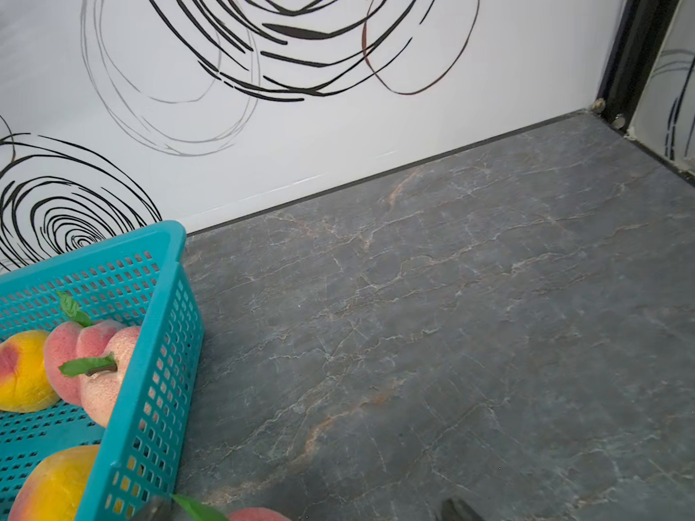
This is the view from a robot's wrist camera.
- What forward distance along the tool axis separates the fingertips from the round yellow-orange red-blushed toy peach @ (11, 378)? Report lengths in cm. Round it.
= 18
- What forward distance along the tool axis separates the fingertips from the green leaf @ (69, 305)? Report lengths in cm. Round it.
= 21
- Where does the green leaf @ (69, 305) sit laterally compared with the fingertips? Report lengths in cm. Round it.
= left by 22
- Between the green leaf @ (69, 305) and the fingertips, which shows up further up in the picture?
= the green leaf @ (69, 305)
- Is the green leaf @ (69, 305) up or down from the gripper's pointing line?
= down
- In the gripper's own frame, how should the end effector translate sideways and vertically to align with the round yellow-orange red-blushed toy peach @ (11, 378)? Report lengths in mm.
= left by 278 and down by 118
